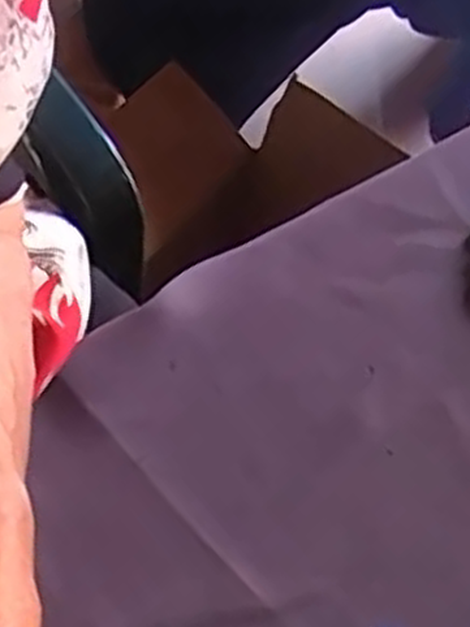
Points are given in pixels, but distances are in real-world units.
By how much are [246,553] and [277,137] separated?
19.07 inches

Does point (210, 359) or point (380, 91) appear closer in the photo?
point (210, 359)

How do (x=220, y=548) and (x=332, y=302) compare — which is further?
(x=332, y=302)

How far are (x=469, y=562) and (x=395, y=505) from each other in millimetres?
37

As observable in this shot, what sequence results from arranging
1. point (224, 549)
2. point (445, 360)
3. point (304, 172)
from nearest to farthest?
point (224, 549)
point (445, 360)
point (304, 172)

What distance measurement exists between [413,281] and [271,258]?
7.0cm

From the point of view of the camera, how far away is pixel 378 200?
1.512 ft

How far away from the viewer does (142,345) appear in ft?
1.36

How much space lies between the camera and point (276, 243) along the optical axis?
0.44m

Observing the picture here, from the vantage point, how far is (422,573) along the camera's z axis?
1.286 feet

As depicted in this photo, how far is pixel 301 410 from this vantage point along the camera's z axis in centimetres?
41.3

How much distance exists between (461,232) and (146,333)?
0.17 meters

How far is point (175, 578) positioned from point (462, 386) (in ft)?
0.50

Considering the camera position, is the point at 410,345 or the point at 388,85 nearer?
the point at 410,345

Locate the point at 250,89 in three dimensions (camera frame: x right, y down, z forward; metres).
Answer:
(0.016, -0.223, 0.899)

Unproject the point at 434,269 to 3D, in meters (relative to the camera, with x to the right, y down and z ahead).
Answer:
(0.097, -0.022, 0.452)

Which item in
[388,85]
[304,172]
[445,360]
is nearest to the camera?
[445,360]

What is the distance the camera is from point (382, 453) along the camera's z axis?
410mm

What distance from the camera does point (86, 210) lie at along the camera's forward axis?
0.47 metres

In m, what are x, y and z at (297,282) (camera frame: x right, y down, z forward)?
(0.029, -0.015, 0.436)

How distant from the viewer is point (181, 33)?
0.94 metres

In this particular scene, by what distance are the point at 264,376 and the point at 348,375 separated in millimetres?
38

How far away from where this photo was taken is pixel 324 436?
0.41 meters
